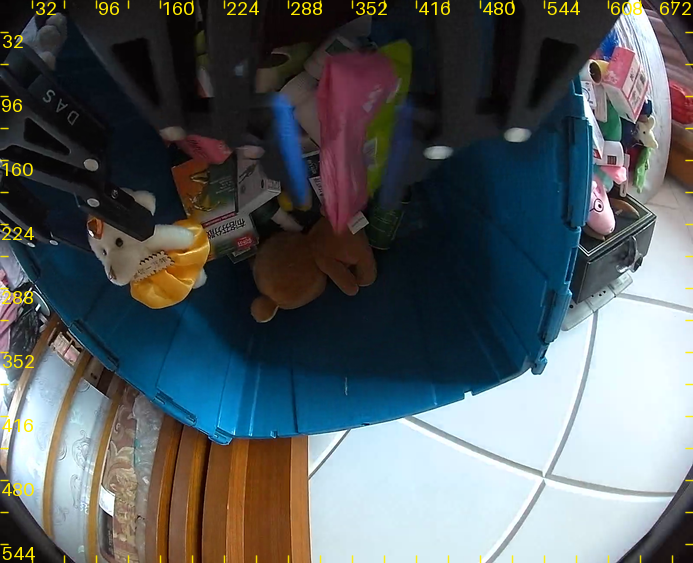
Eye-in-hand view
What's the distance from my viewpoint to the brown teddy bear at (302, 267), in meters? Approx. 0.346 metres
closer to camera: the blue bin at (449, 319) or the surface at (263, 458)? The blue bin at (449, 319)
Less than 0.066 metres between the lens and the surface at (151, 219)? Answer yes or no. No
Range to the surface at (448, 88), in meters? Approx. 0.050 metres
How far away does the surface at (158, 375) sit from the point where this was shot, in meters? Approx. 0.212 metres
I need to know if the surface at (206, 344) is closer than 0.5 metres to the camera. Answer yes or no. Yes
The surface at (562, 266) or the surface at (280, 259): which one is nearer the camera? The surface at (562, 266)
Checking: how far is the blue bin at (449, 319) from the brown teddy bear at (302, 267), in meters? Approx. 0.197 metres
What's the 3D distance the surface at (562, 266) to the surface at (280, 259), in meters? Approx. 0.316 metres
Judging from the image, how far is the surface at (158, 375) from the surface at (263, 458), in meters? Approx. 0.330 metres
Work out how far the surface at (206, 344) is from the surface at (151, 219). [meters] Approx. 0.232 metres
